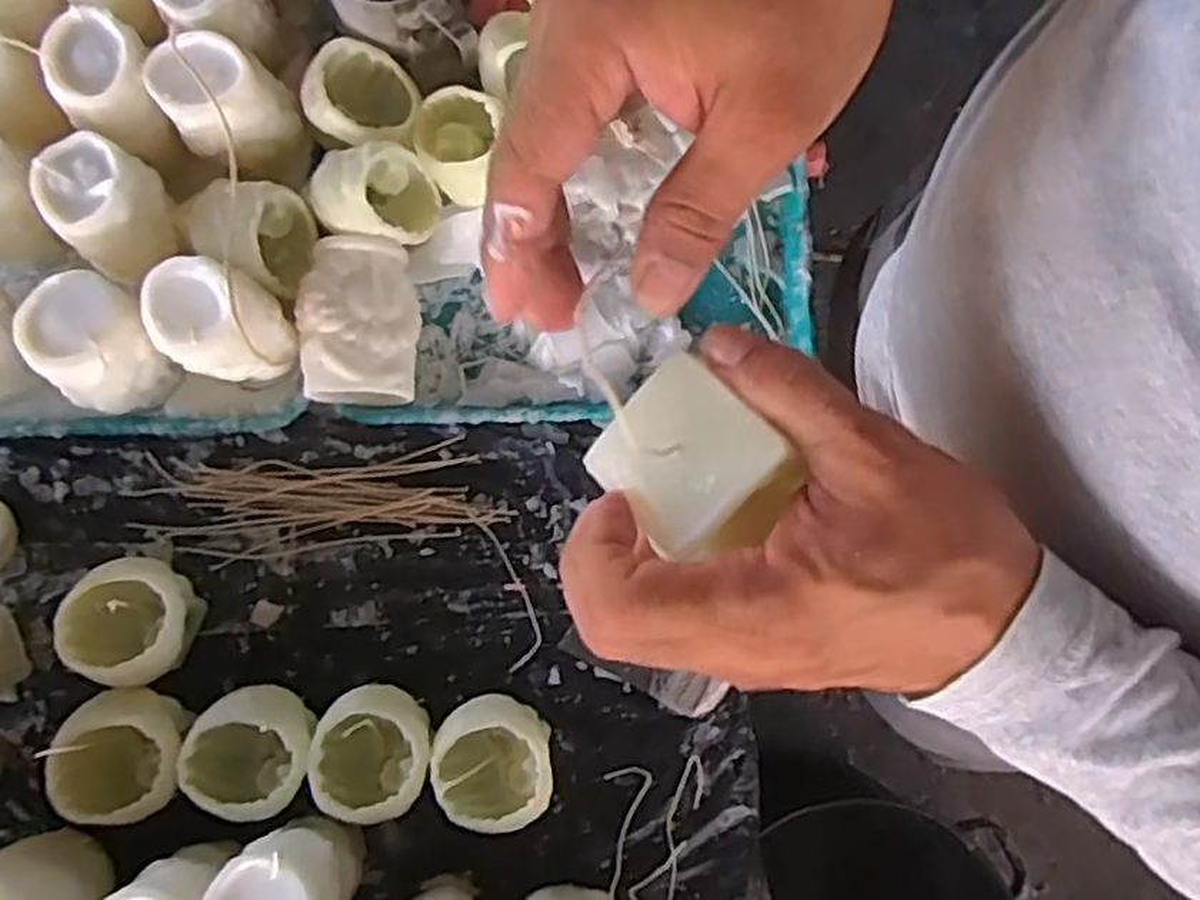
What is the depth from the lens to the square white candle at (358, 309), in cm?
59.9
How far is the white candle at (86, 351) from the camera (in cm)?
57.0
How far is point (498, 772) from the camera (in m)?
0.514
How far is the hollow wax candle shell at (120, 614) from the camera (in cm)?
56.4
